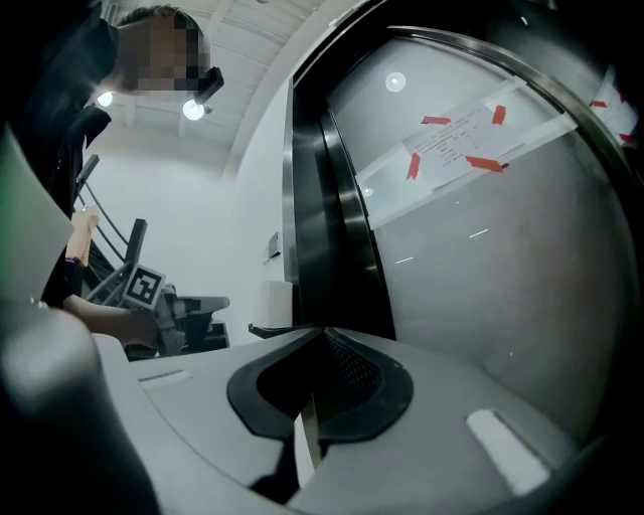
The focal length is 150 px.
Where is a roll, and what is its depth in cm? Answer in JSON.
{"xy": [275, 303], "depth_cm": 30.7}
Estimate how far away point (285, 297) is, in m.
0.328
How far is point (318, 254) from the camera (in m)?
0.424
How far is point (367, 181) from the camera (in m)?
0.508
